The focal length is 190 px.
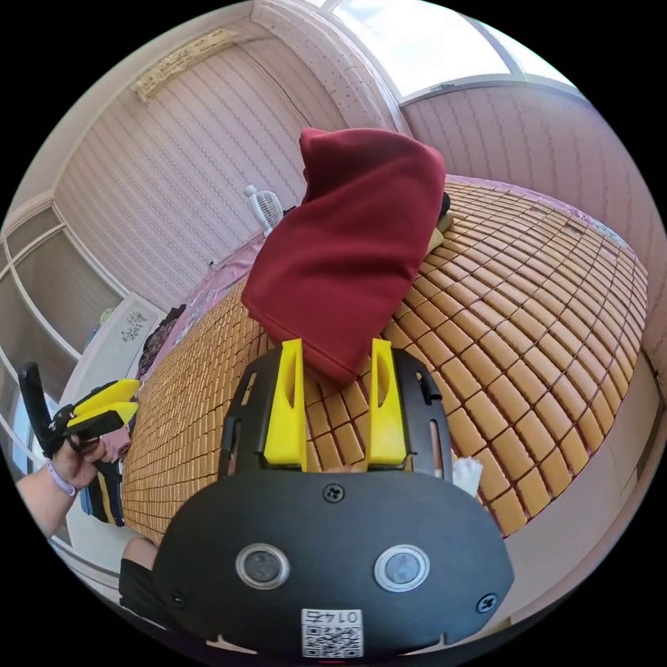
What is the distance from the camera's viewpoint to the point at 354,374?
0.204 m

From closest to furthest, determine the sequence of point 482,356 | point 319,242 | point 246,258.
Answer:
1. point 482,356
2. point 319,242
3. point 246,258

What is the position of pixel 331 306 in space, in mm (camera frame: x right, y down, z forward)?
(-4, -37, 207)

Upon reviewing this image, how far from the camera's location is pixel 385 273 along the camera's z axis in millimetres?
207

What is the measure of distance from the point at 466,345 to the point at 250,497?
19.7 cm

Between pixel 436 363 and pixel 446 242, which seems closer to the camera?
pixel 436 363

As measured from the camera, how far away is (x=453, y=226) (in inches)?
11.11

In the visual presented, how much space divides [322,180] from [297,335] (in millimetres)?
196

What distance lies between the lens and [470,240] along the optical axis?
240 mm

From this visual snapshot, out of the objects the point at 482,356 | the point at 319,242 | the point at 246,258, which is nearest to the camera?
the point at 482,356

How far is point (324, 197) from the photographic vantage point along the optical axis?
201 mm

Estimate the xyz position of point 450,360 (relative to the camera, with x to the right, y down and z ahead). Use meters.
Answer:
(0.108, 0.019, 0.164)

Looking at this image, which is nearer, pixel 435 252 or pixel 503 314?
pixel 503 314

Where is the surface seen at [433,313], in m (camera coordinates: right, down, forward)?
(0.112, -0.030, 0.202)

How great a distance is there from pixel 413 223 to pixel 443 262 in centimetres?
8.5

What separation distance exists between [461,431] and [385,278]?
16.9 cm

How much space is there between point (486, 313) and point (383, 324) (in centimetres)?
11.5

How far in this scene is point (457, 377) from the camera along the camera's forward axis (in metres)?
0.152

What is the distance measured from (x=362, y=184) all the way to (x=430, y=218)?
0.090 metres

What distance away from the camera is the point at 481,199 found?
28.7 centimetres

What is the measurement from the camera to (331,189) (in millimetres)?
199

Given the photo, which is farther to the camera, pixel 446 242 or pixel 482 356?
pixel 446 242

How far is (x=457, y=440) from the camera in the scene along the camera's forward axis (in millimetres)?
125
